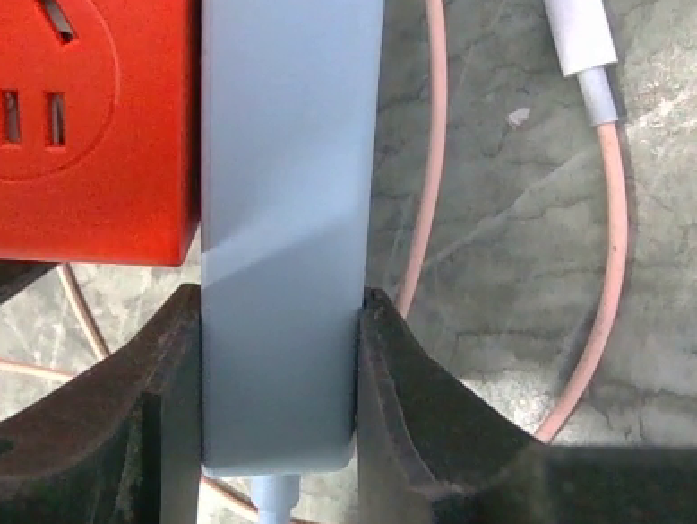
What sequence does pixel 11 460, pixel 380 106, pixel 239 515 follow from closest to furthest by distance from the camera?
pixel 11 460 → pixel 380 106 → pixel 239 515

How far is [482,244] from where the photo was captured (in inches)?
6.02

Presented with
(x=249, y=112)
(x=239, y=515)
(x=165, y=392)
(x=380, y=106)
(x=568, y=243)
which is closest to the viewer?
(x=165, y=392)

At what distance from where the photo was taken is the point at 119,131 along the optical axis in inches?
4.26

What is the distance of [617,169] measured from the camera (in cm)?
13.2

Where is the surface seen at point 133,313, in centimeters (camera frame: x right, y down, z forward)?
(-6.3, 1.5, 22.8)

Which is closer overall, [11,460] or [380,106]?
[11,460]

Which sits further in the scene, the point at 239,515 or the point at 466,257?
the point at 239,515

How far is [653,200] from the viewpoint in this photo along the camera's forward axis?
132mm

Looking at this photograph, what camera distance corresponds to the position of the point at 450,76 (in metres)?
0.152

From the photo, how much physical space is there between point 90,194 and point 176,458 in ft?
0.130

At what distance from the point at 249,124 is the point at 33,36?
0.106 ft

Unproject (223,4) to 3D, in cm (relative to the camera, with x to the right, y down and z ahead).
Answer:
(-1.8, -3.6, 10.7)

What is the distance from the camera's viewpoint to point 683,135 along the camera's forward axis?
0.127 meters

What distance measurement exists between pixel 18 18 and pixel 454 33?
0.082 meters

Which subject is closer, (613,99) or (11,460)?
(11,460)

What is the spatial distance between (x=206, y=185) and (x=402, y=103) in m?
0.057

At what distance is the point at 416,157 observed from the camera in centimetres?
15.9

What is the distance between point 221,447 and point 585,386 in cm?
6.6

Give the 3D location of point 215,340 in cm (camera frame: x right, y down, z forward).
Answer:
(-2.2, 1.3, 12.7)

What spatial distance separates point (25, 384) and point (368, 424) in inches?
8.22

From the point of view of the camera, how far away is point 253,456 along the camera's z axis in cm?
13.6

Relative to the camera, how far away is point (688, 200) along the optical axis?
0.128 meters
